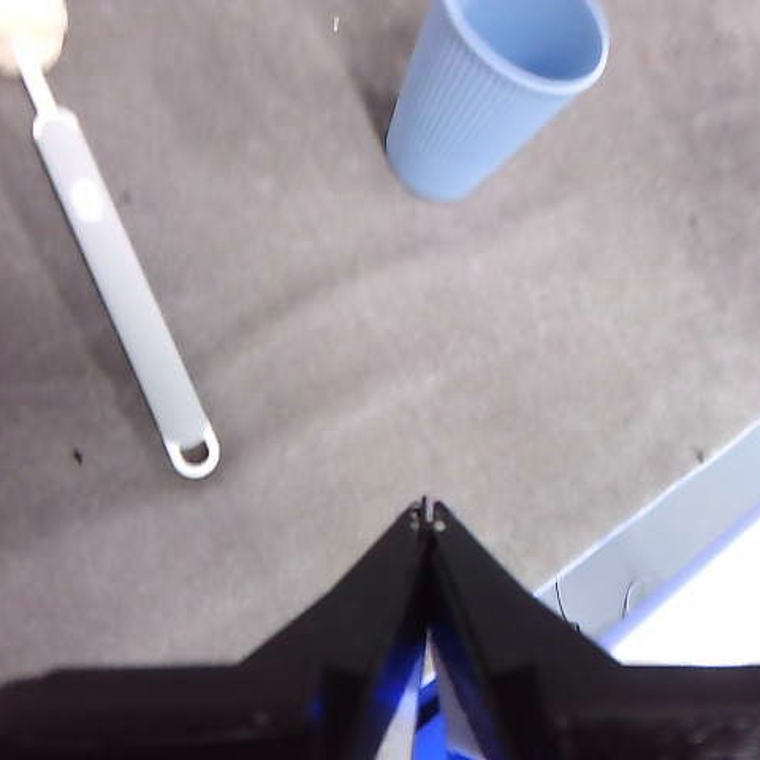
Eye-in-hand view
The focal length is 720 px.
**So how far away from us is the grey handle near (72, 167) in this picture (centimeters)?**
30.7 centimeters

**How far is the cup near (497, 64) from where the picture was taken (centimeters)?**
29.6 centimeters

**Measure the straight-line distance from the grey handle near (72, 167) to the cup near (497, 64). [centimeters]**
18.4 centimeters

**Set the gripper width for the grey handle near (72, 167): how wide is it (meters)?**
0.018 meters

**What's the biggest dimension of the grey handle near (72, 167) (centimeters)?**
17.1 centimeters

